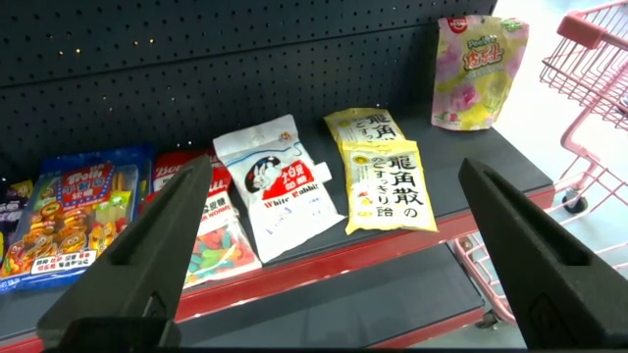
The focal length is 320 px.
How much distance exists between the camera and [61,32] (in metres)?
0.429

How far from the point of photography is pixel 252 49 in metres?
0.523

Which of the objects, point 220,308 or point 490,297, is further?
point 490,297

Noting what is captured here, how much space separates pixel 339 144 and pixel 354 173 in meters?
0.088

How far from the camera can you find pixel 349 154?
0.565 m

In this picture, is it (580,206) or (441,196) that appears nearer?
(441,196)

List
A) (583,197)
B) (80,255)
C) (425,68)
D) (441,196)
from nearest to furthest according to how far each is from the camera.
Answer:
(80,255)
(441,196)
(425,68)
(583,197)

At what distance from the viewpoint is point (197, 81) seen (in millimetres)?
528

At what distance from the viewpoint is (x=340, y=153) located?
587 millimetres

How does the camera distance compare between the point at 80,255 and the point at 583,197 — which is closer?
the point at 80,255

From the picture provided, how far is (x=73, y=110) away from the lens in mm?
499

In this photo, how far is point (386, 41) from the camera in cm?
58.3

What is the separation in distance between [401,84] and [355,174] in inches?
9.98

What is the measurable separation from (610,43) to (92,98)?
30.57 inches

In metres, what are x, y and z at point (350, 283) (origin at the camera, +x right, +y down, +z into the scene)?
(0.092, 0.257, 0.823)

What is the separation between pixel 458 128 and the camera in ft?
2.065

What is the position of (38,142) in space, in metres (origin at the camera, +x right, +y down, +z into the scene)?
(-0.444, -0.066, 0.516)

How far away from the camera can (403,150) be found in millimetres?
570

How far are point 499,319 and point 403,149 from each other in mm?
549

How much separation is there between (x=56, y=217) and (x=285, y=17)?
0.450 meters

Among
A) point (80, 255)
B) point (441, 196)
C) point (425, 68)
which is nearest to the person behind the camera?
point (80, 255)

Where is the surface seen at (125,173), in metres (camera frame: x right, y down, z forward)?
(-0.305, -0.017, 0.517)

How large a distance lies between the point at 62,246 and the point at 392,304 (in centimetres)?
67.8
